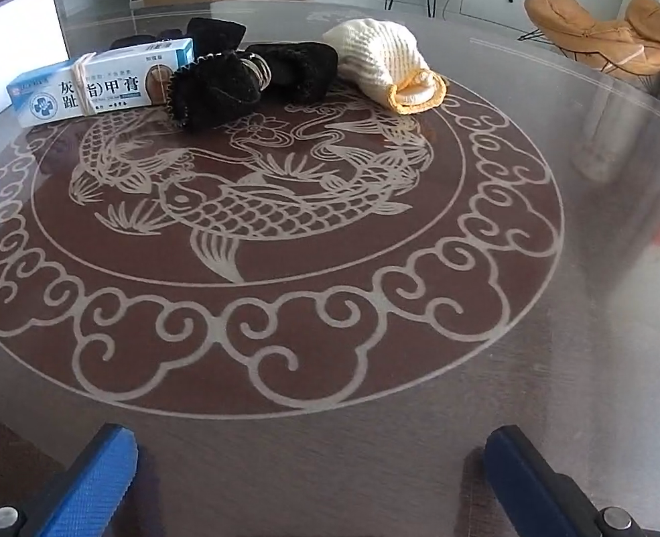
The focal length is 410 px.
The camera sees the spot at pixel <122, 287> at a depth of 0.151 meters.
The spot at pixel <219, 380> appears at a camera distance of 0.128 meters.
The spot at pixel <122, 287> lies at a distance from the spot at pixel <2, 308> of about 0.064 meters.
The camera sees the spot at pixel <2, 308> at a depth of 0.141 meters.
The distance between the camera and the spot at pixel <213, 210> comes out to 0.182 meters.
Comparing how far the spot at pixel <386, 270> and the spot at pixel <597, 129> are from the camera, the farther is the spot at pixel <597, 129>.
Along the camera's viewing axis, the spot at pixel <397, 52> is 0.247 meters out.
